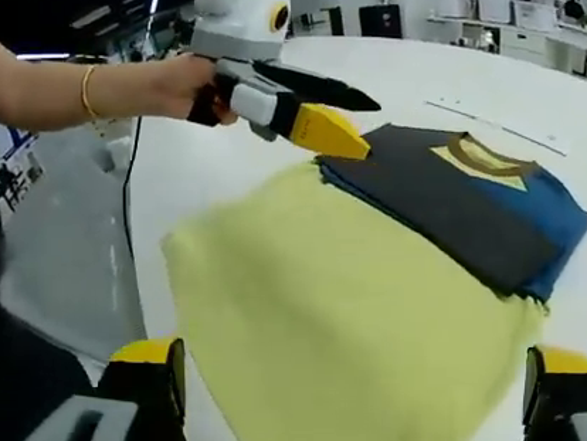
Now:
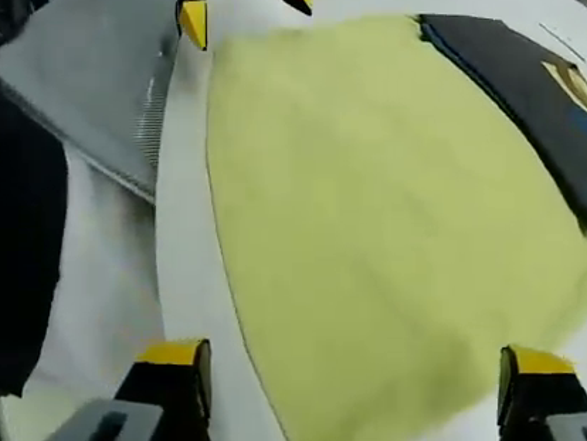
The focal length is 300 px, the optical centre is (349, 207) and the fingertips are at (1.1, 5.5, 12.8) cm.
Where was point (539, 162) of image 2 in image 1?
[445, 256]
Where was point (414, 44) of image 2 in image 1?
[318, 190]
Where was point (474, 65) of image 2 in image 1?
[369, 191]
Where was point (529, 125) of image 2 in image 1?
[428, 227]
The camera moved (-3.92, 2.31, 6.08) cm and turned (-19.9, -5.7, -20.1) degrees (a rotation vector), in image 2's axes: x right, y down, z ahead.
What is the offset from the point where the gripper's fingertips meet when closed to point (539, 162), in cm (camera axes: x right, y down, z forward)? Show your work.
In image 1: (445, 256)
Lens distortion: too large to triangulate
Depth ≈ 19.5 cm
Right of the camera ≈ 14.6 cm
Down from the camera ≈ -3.5 cm
From the fingertips = (right, down, depth) - fingertips = (14.6, -3.5, 19.5) - (1.1, 5.5, 12.8) = (13.5, -9.0, 6.7) cm
Between the fingers? no
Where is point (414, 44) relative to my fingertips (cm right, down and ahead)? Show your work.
In image 1: (318, 190)
Lens distortion: too large to triangulate
Depth ≈ 26.8 cm
Right of the camera ≈ 6.7 cm
Down from the camera ≈ -16.6 cm
From the fingertips = (right, down, depth) - fingertips = (6.7, -16.6, 26.8) - (1.1, 5.5, 12.8) = (5.6, -22.1, 14.0) cm
Between the fingers? no
